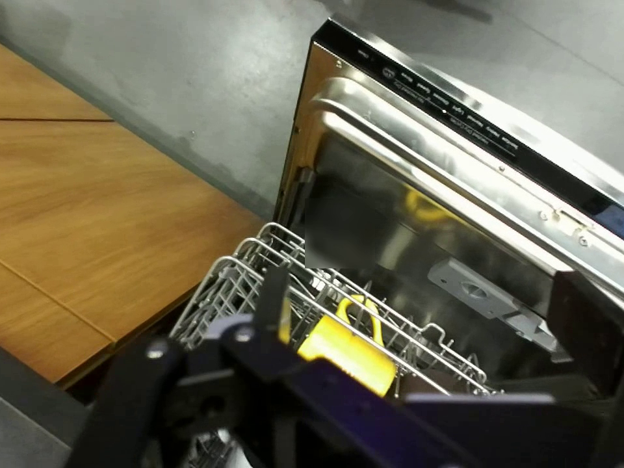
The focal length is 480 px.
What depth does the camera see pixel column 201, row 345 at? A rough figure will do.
12 cm
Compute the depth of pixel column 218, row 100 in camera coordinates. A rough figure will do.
122 cm
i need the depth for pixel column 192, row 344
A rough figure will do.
53 cm
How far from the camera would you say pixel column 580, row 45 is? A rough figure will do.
102 cm
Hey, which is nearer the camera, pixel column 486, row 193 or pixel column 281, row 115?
pixel column 486, row 193
